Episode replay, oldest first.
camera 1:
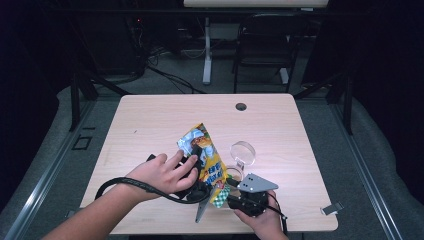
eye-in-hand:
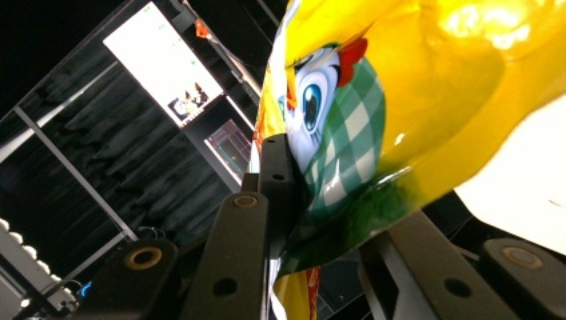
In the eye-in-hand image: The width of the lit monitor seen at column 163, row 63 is 0.4 metres.
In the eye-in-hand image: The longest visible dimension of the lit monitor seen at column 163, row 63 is 0.8 metres.
